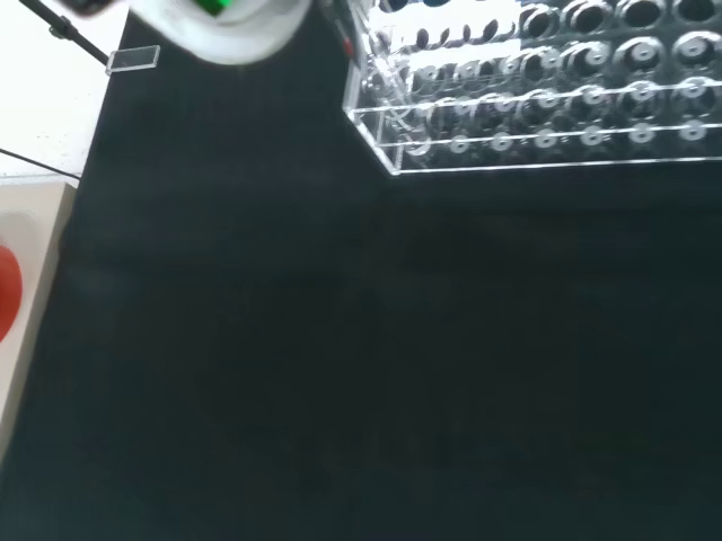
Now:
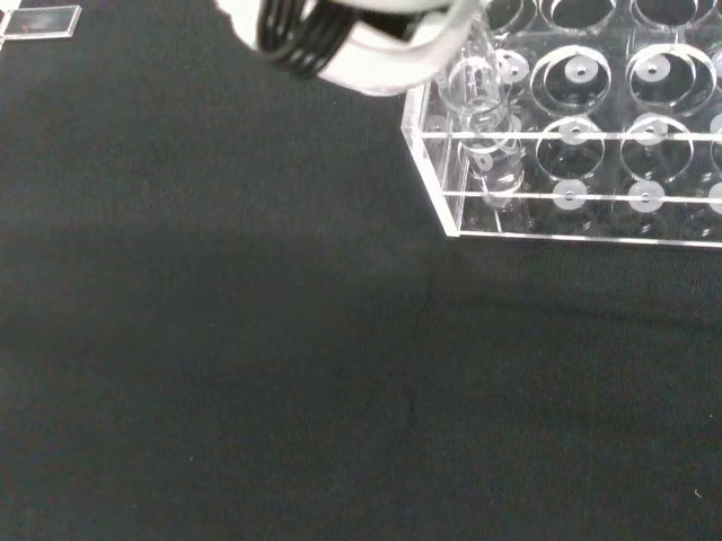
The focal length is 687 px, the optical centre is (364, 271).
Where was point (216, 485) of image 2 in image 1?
[258, 331]
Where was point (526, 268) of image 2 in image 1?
[436, 190]
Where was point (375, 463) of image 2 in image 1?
[348, 309]
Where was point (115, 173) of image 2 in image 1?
[189, 153]
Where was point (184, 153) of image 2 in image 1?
[231, 137]
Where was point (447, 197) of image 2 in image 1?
[384, 148]
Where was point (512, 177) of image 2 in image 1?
[425, 132]
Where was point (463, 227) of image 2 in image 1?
[401, 168]
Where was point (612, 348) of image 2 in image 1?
[482, 231]
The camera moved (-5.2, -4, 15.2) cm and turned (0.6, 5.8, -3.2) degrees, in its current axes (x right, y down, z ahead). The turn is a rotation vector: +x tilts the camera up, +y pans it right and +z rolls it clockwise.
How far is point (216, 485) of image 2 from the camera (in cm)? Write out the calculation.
Match in image 1: (258, 331)
Lens distortion: small
Corrected for the turn = (258, 331) rotated by (-0.6, -5.8, 3.2) degrees = (182, 332)
Disparity in y = 332 - 485 = -153 px
Pixels from centre = 332 - 271 = 61 px
Depth = (focal length * move down - pixels from centre * move ahead) / disparity = (687 * (-4) - 61 * 15.2) / (-153) = (-2748 - 927.2) / (-153) = -3675.2 / (-153) = 24.0 cm
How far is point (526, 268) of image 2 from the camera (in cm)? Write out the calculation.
Match in image 1: (436, 190)
Lens distortion: small
Corrected for the turn = (436, 190) rotated by (-0.6, -5.8, 3.2) degrees = (370, 200)
Disparity in x = 370 - 526 = -156 px
Pixels from centre = 370 - 364 = 6 px
Depth = (focal length * move right - pixels from centre * move ahead) / disparity = (687 * (-5.2) - 6 * 15.2) / (-156) = (-3572.4 - 91.2) / (-156) = -3663.6 / (-156) = 23.5 cm
